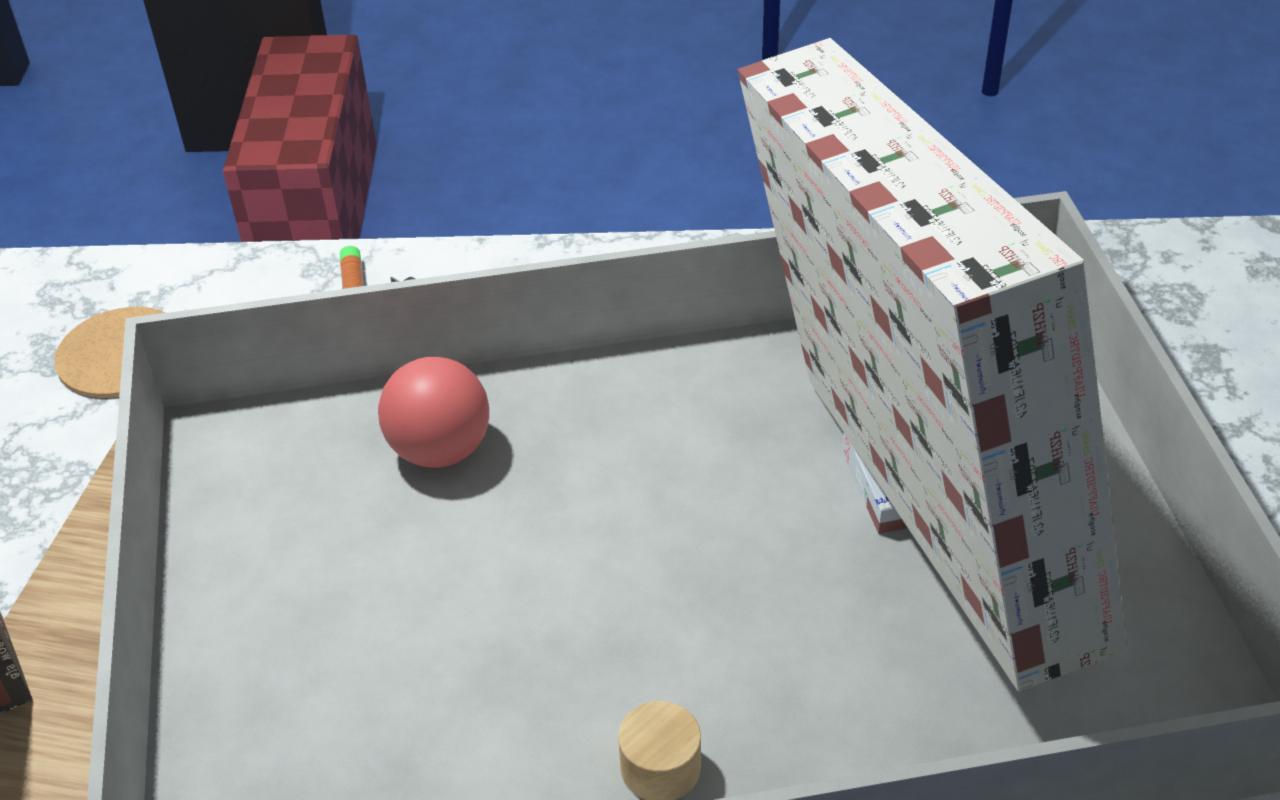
[request] how wide would u say the ball is
[reply] 65mm
[request] Camera-to-cylinder range?
[reply] 783mm
[request] Please compute the straight-line distance between the box at (x=946, y=355) and the ball at (x=433, y=412).
[reply] 358mm
[request] What's the camera depth reading for the box at (x=946, y=355)?
[reply] 661mm
